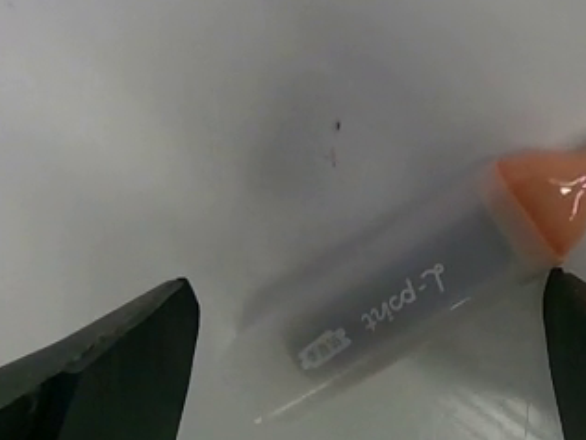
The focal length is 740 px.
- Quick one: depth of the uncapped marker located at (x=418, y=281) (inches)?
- About 6.0 in from the camera.
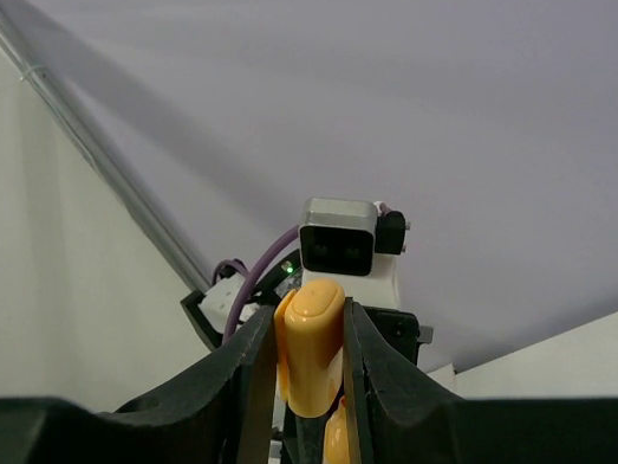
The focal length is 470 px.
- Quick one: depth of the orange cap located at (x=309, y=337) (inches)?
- About 4.9 in from the camera.
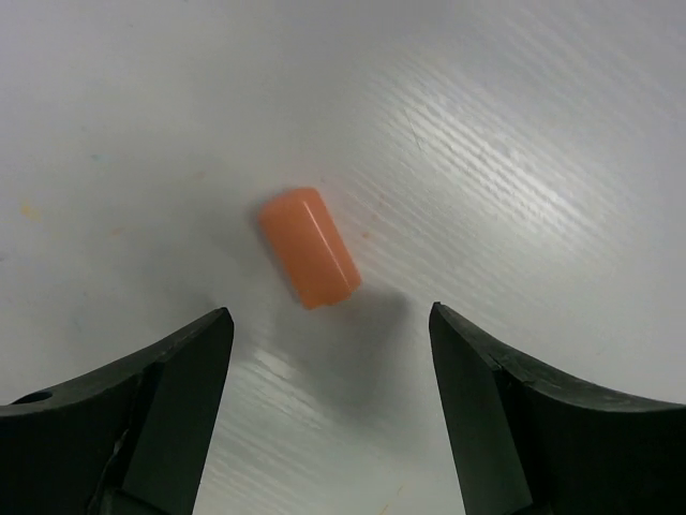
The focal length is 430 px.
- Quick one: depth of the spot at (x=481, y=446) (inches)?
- About 3.7 in from the camera.
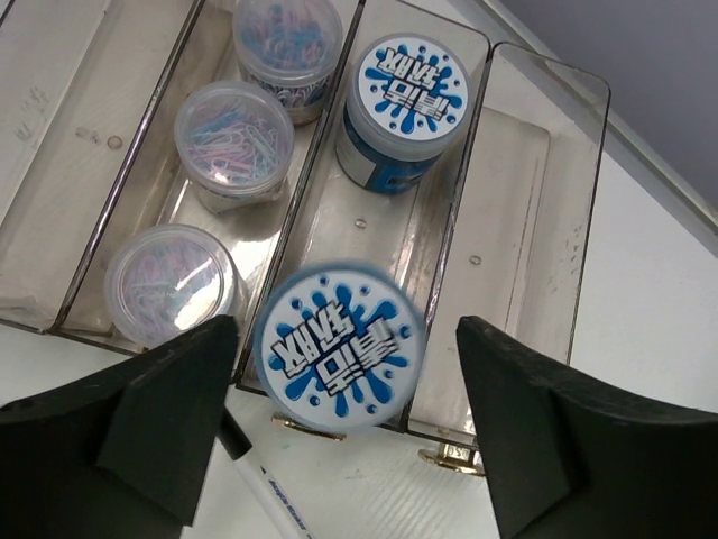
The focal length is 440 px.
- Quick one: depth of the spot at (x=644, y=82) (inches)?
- About 13.0 in from the camera.
